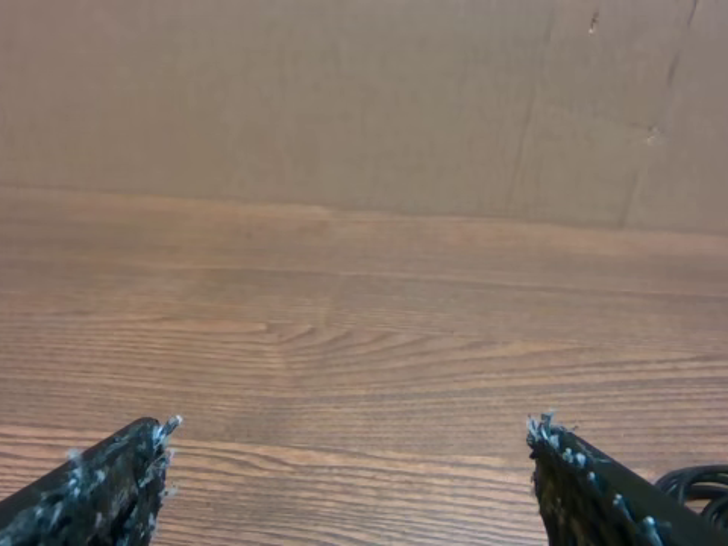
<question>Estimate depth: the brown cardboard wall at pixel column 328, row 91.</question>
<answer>I'd say 56.2 cm.</answer>
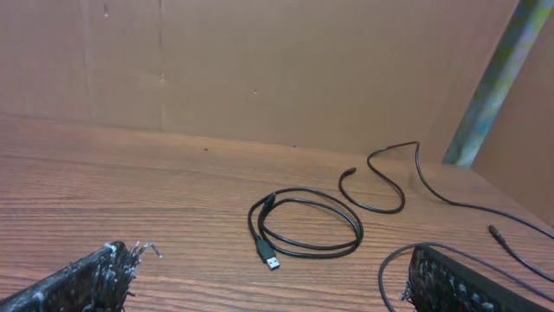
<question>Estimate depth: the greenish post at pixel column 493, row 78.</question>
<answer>I'd say 60.2 cm.</answer>
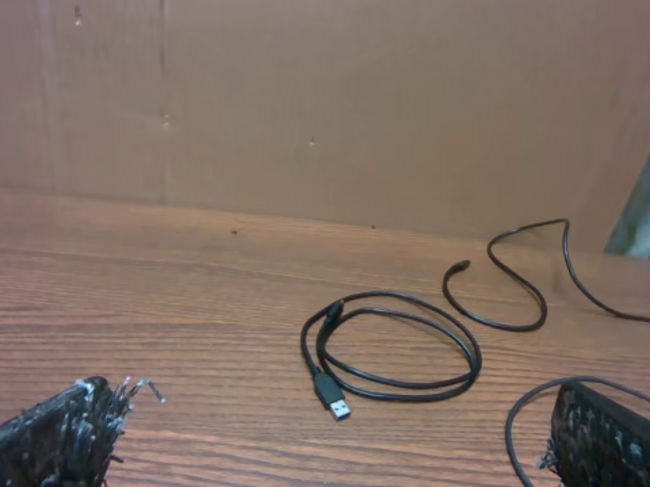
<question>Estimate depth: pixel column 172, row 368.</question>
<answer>I'd say 35.0 cm.</answer>
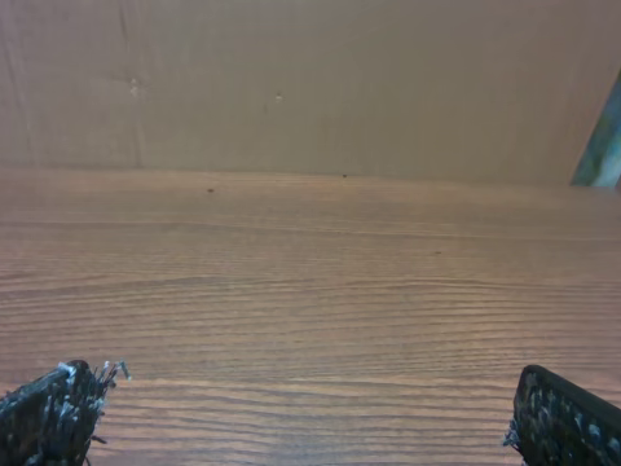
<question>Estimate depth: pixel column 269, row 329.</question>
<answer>I'd say 35.0 cm.</answer>
